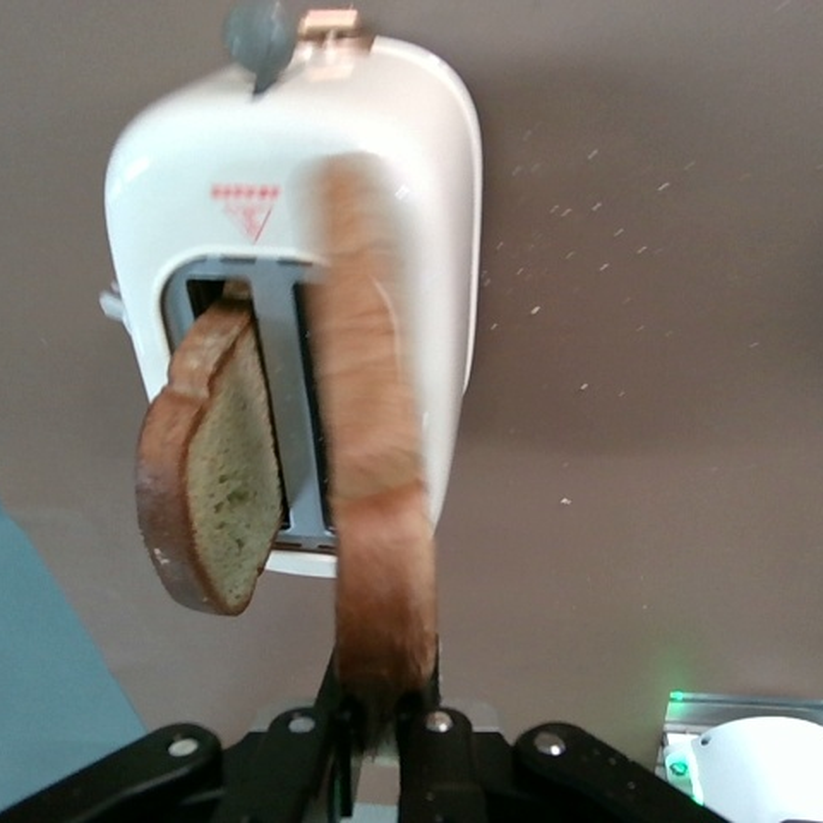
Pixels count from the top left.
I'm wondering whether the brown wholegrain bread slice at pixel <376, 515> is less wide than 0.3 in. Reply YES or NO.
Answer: NO
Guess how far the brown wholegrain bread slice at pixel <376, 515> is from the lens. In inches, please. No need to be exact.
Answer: 5 in
